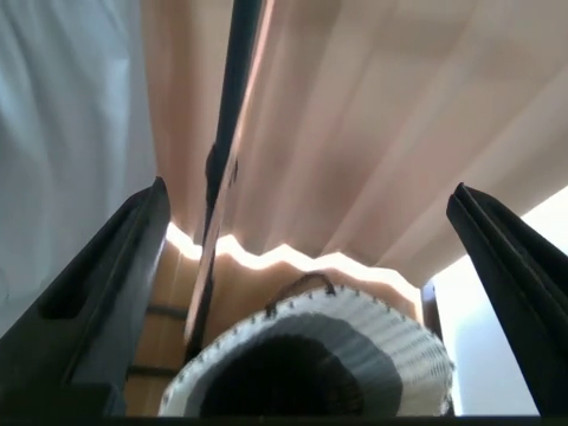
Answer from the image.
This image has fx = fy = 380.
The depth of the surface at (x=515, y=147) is 0.747 metres.
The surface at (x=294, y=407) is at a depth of 0.959 metres.
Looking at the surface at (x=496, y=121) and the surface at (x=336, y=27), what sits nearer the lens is the surface at (x=336, y=27).
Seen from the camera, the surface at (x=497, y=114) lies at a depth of 0.708 metres.
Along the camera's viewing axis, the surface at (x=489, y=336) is 0.964 metres out.
